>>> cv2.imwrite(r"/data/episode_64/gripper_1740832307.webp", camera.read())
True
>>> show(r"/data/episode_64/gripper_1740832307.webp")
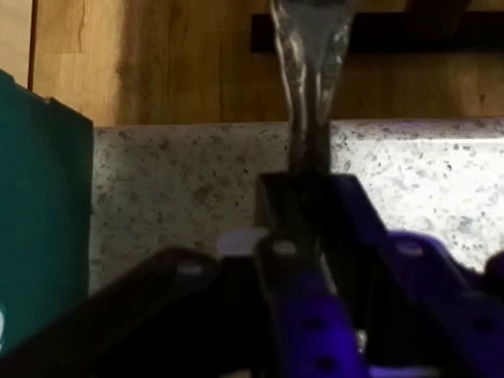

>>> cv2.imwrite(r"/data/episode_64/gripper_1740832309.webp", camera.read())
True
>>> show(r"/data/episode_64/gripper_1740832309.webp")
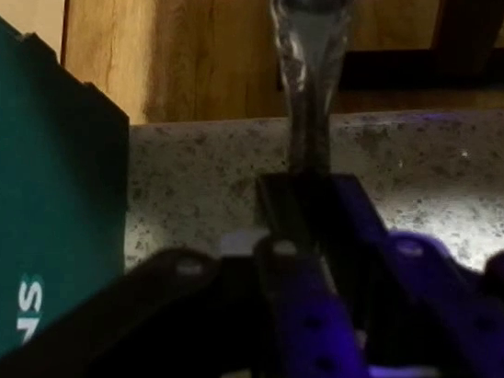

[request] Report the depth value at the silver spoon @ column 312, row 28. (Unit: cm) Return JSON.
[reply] {"estimate_cm": 16.8}
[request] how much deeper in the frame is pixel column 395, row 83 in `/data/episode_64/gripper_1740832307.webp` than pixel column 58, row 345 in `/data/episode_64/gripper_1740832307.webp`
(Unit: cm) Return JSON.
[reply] {"estimate_cm": 109.8}
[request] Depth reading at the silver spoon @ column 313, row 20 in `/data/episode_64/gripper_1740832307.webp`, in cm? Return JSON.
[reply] {"estimate_cm": 16.9}
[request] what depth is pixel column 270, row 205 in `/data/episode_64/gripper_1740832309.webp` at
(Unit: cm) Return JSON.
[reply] {"estimate_cm": 15.3}
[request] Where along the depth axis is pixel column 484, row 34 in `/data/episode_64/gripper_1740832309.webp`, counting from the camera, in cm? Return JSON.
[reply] {"estimate_cm": 98.0}
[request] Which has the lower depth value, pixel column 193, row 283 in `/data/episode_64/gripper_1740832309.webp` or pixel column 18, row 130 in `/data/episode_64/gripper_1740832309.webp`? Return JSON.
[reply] {"estimate": "pixel column 193, row 283 in `/data/episode_64/gripper_1740832309.webp`"}
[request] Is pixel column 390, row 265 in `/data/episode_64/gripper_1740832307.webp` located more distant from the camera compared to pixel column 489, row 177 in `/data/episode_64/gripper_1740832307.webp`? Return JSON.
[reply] {"estimate": false}
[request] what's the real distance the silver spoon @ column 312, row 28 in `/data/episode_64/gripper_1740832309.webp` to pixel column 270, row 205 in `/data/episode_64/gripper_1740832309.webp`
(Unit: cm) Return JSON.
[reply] {"estimate_cm": 4.8}
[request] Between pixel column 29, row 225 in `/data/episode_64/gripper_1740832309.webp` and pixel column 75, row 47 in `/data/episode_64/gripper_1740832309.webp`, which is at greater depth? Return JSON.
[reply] {"estimate": "pixel column 75, row 47 in `/data/episode_64/gripper_1740832309.webp`"}
